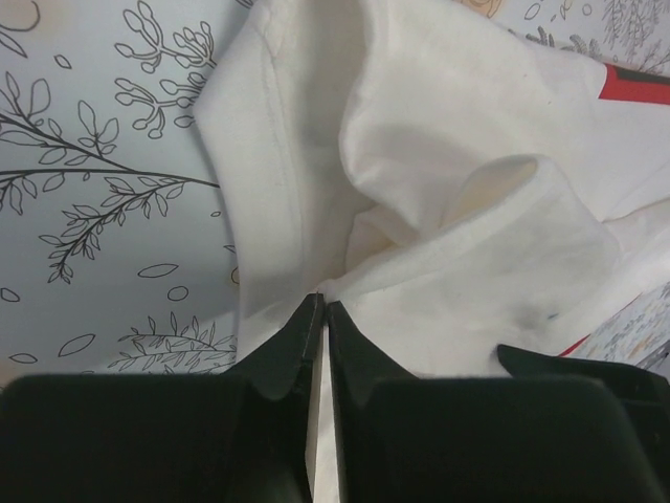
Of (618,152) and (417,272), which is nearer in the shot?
(417,272)

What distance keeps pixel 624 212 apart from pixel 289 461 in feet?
1.053

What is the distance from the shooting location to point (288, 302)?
15.6 cm

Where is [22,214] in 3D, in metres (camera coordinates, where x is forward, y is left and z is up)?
(0.097, 0.073, 0.010)

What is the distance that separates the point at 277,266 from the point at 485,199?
0.071 m

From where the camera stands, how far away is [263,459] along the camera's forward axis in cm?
4.2

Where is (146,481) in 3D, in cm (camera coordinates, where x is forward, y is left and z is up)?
(2.9, 1.3, -1.6)

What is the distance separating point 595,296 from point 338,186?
0.250 meters

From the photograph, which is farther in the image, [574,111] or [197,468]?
[574,111]

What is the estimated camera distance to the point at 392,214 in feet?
0.464

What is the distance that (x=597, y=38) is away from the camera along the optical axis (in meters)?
0.191

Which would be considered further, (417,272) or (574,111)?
(574,111)

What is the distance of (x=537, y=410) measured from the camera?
0.106 ft

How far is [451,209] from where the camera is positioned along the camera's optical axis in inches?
4.94

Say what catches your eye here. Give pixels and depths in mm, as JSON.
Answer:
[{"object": "white t-shirt", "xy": [450, 137], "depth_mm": 156}, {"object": "leaf-printed worktop", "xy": [95, 189], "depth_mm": 104}]

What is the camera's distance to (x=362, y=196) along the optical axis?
0.492ft

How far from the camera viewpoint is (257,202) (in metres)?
0.128

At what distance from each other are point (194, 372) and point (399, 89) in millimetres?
124
